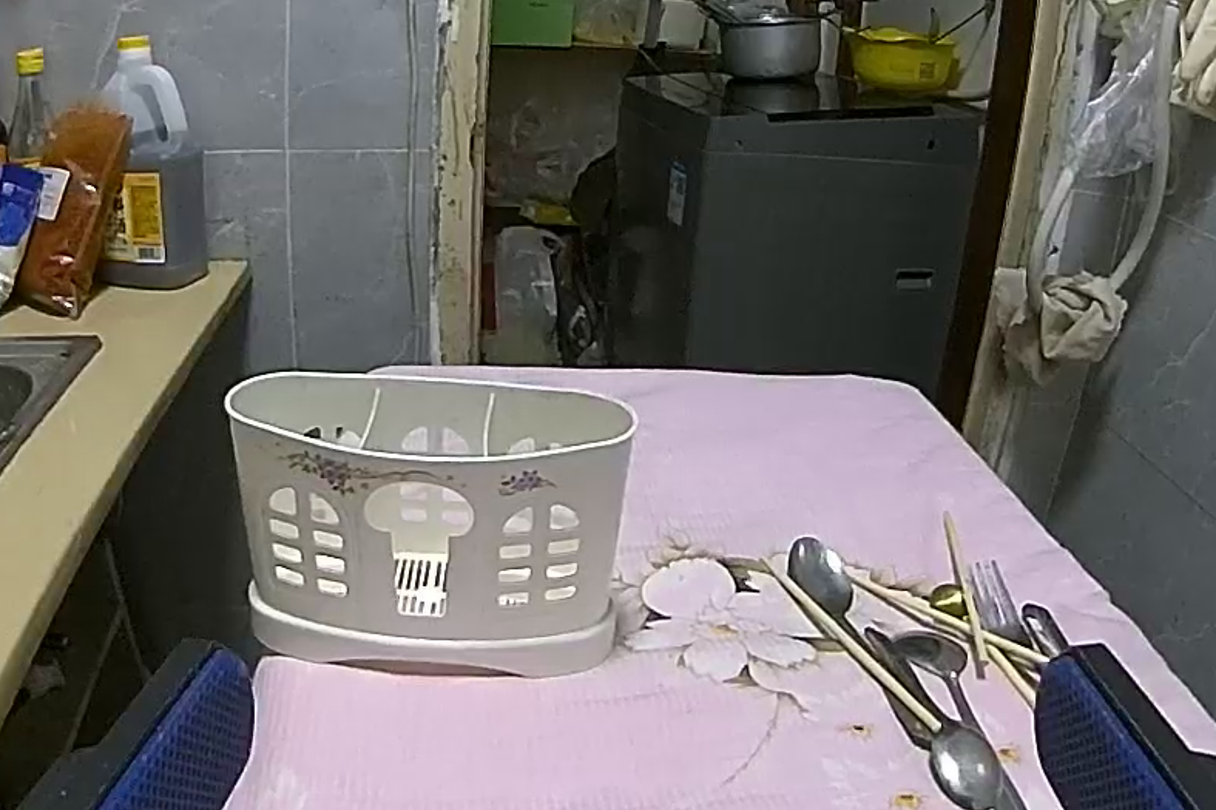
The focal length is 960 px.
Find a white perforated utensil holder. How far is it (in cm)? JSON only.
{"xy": [425, 519], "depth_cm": 40.2}
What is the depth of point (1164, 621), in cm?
102.3
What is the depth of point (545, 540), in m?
0.421
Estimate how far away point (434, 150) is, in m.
0.962
